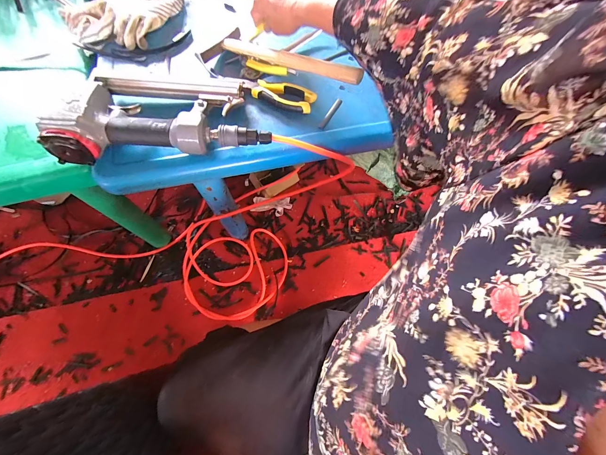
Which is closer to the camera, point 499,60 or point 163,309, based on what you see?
point 499,60

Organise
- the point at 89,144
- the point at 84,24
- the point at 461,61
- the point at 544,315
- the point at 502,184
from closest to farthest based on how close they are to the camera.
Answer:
the point at 544,315 < the point at 502,184 < the point at 461,61 < the point at 89,144 < the point at 84,24

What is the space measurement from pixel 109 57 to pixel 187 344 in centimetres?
67.7

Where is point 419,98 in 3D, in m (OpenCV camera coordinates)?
(0.115, -0.127, 0.270)

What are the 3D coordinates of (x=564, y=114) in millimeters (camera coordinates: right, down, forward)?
(152, -65, 159)

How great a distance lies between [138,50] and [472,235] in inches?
22.68

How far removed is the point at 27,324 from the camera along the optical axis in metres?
0.75

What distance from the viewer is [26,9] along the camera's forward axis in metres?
0.55

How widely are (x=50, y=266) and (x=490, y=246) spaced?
1115 mm

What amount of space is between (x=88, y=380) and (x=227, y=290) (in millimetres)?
414

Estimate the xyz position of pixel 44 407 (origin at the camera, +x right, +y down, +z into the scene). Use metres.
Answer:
(-0.254, 0.177, 0.262)

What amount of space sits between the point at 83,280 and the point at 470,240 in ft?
3.32

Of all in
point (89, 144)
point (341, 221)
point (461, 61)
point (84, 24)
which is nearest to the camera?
point (461, 61)

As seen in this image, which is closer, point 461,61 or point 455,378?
point 455,378

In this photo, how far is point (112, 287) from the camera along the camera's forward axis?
79.4 cm

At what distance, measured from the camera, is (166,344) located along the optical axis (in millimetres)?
747

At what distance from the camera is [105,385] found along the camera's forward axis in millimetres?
345

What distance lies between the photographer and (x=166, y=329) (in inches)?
30.26

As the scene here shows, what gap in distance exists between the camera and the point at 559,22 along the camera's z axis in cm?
17.2

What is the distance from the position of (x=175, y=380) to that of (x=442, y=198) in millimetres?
436

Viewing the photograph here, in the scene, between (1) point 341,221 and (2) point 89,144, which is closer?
(2) point 89,144

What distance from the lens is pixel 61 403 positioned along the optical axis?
28.0cm

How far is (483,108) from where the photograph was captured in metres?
0.21
